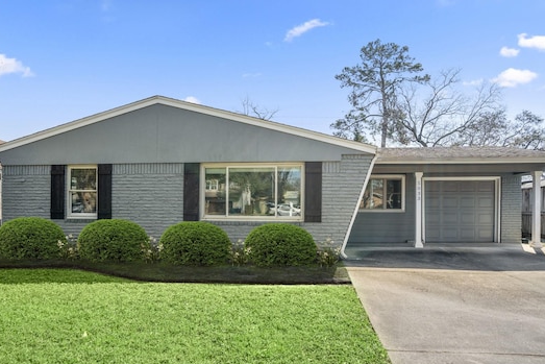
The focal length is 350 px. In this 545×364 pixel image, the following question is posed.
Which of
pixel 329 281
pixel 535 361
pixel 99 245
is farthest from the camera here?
pixel 99 245

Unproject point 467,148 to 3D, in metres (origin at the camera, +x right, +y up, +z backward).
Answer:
(6.51, 1.10, -11.56)

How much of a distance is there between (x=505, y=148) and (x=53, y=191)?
14.3 m

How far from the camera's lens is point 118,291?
5.80 metres

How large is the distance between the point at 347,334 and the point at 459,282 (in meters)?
3.81

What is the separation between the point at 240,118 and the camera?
361 inches

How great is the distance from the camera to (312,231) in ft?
28.9

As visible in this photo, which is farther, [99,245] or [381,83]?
[381,83]

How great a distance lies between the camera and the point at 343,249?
8820mm

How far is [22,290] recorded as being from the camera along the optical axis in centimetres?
588

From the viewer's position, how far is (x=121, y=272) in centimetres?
722

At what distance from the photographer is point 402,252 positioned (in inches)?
383

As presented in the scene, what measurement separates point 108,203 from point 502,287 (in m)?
9.37

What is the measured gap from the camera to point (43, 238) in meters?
8.50

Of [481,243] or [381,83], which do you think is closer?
[481,243]

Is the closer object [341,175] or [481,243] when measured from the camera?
[341,175]

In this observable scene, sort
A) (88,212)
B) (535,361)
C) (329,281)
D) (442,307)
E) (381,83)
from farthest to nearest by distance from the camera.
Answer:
(381,83) → (88,212) → (329,281) → (442,307) → (535,361)

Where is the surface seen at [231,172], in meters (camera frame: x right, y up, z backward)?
(-1.08, 0.24, -9.37)

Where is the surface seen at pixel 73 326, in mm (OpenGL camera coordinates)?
(-2372, -1733, -4149)

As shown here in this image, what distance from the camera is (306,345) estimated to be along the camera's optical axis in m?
3.57

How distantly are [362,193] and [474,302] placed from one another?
152 inches

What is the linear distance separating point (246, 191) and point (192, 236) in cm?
205

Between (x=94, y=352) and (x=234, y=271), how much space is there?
3.99 m
